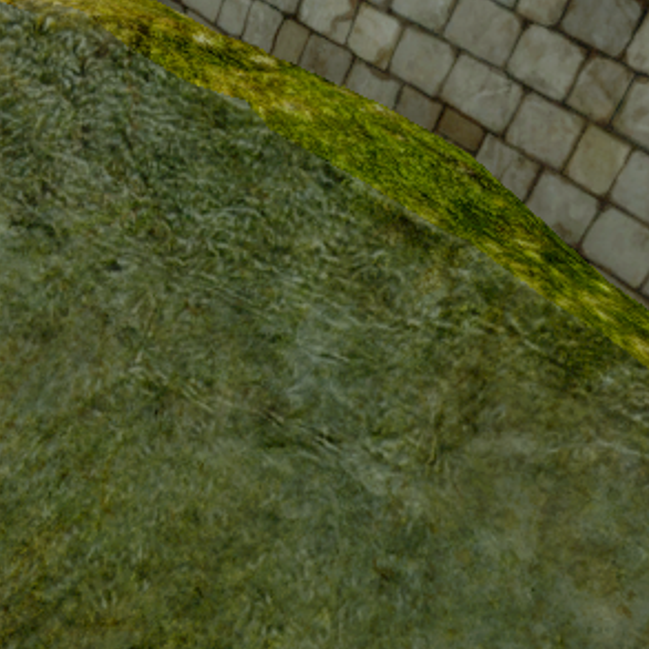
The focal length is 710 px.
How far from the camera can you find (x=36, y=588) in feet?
6.53

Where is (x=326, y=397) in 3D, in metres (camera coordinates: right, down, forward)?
(0.02, 0.18, 1.82)

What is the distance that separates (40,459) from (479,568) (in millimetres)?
1228

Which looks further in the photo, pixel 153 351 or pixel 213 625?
pixel 153 351

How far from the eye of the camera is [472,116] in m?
4.50

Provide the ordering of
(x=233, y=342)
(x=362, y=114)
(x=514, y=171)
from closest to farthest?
(x=233, y=342) → (x=362, y=114) → (x=514, y=171)

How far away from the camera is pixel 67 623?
193cm

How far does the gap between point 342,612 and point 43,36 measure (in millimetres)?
1757

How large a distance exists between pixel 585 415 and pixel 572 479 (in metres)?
0.14

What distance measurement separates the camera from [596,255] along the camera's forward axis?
4099 mm

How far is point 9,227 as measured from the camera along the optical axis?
7.21 feet

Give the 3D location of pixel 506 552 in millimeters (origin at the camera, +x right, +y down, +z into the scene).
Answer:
(407, 505, 1518)

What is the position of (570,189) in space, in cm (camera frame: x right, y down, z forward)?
(152, -83, 415)

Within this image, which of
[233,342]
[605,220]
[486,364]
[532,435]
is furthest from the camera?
[605,220]

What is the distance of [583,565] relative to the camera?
1.43 m

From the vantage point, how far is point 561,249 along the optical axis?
6.80 feet

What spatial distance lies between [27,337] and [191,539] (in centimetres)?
75

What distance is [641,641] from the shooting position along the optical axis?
1347 mm

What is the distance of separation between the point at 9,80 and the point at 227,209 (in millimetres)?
745

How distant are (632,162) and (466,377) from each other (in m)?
2.86

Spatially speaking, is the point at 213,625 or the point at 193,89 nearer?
the point at 213,625

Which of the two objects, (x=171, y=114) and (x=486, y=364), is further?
(x=171, y=114)

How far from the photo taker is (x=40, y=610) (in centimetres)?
197
